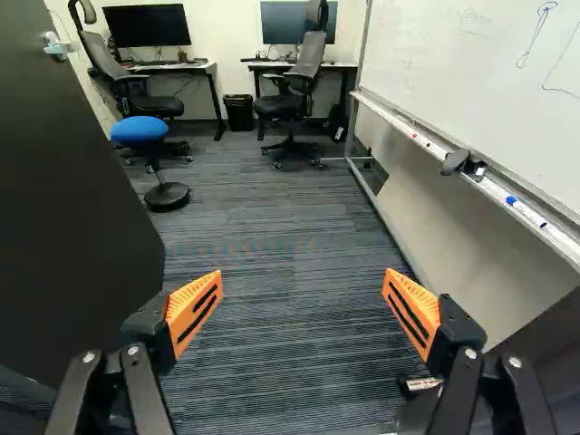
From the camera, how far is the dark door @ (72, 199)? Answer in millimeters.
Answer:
560 mm
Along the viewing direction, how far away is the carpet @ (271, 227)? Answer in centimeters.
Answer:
148.2 cm
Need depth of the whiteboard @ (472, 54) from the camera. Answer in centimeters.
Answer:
69.6 cm
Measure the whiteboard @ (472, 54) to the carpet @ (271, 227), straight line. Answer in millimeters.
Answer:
1240 mm
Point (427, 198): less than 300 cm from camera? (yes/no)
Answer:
yes
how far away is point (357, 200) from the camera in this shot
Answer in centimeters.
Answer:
173.3 cm
